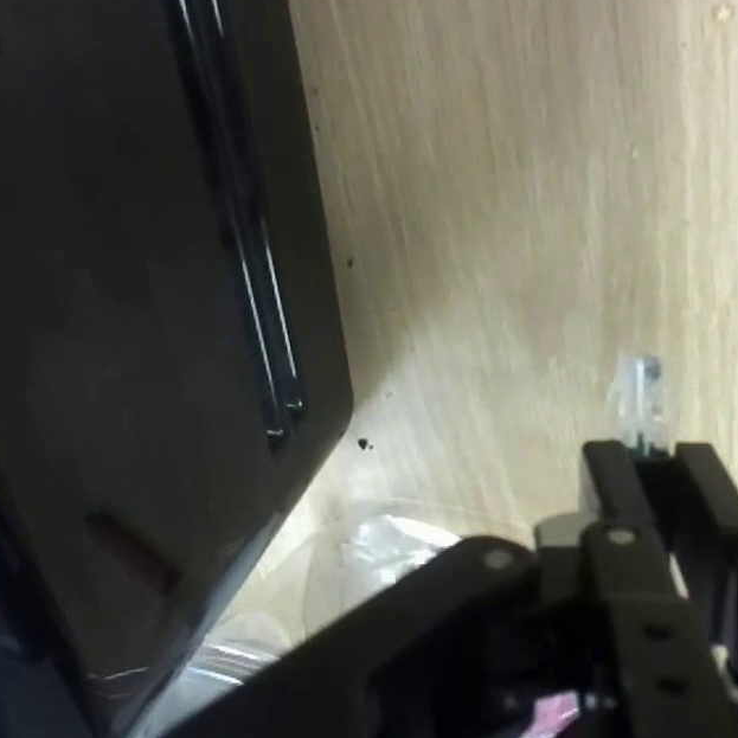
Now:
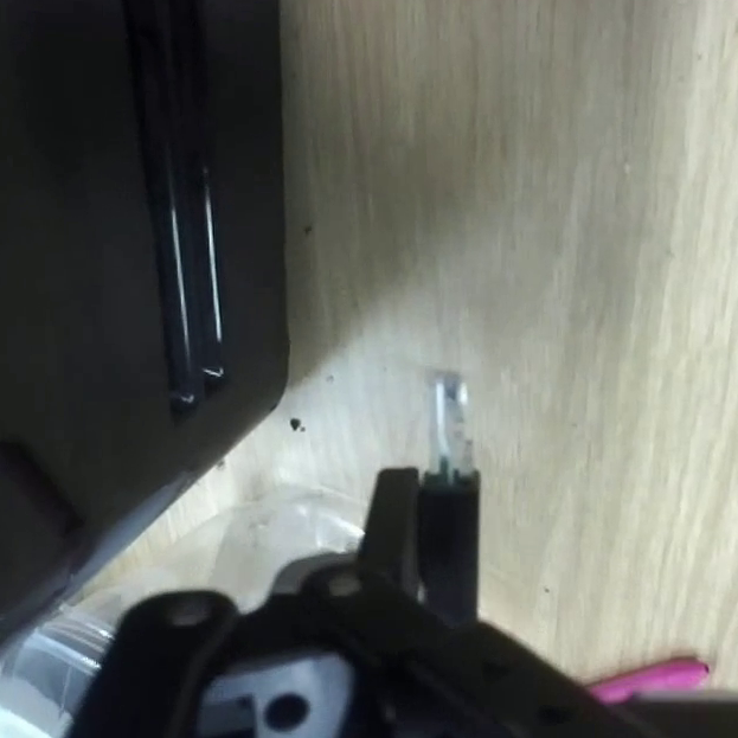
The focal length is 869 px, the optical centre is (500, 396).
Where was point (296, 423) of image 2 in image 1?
[364, 442]
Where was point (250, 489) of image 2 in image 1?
[328, 513]
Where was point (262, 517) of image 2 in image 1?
[344, 536]
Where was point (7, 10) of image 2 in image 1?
[98, 118]
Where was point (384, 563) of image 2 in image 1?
on the gripper
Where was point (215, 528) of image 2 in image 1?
[301, 556]
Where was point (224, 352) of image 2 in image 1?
[301, 385]
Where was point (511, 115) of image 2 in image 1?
[522, 126]
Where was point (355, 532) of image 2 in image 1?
[436, 535]
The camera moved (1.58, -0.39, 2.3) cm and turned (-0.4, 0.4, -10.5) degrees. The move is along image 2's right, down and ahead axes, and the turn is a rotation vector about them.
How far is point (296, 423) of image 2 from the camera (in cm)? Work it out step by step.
Same point in image 1: (364, 442)
Lens distortion: small
Corrected for the turn = (364, 442) rotated by (0.4, -0.4, 10.5) degrees = (352, 410)
Parallax in x = 352 - 296 = 56 px
Pixels from centre = 352 - 500 = -148 px
Depth = (focal length × move right - pixels from centre × move ahead) / parallax = (869 × 1.58 - (-148) × 2.3) / 56 = (1373.02 - (-340.4)) / 56 = 1713.42 / 56 = 30.6 cm
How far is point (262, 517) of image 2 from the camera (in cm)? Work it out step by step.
Same point in image 1: (344, 536)
Lens distortion: small
Corrected for the turn = (344, 536) rotated by (0.4, -0.4, 10.5) degrees = (316, 499)
Parallax in x = 316 - 262 = 54 px
Pixels from centre = 316 - 500 = -184 px
Depth = (focal length × move right - pixels from centre × move ahead) / parallax = (869 × 1.58 - (-184) × 2.3) / 54 = (1373.02 - (-423.2)) / 54 = 1796.22 / 54 = 33.3 cm
